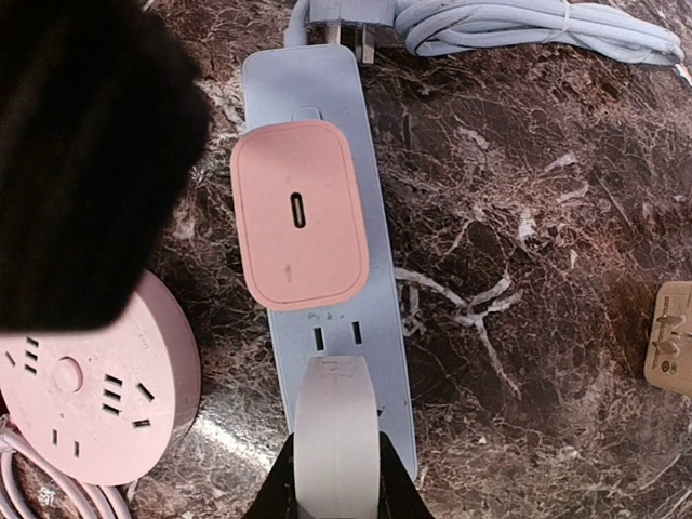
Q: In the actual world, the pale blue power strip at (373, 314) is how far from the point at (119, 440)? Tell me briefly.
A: Roughly 11.1 cm in a straight line.
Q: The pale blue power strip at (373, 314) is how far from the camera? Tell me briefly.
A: I'd estimate 12.3 cm.
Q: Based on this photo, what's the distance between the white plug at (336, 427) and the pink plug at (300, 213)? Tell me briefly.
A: About 4.5 cm apart.
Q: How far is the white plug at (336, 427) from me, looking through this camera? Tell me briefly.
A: Estimated at 6.6 cm.
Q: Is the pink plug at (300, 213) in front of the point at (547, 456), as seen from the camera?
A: Yes
